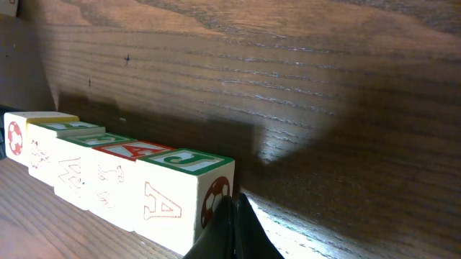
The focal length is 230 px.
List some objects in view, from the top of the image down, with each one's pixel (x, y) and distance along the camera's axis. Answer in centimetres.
- wooden alphabet block: [16, 124]; 13.7 cm
- wooden alphabet block: [42, 137]; 12.2 cm
- wooden alphabet block: [70, 152]; 10.8 cm
- wooden alphabet block: [110, 181]; 9.6 cm
- wooden alphabet block: [180, 191]; 8.0 cm

